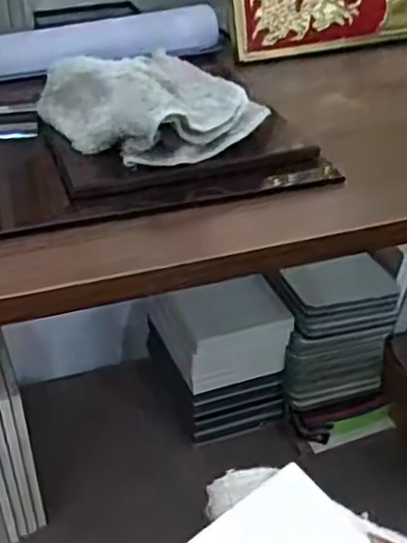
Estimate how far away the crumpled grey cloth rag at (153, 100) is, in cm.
40.4
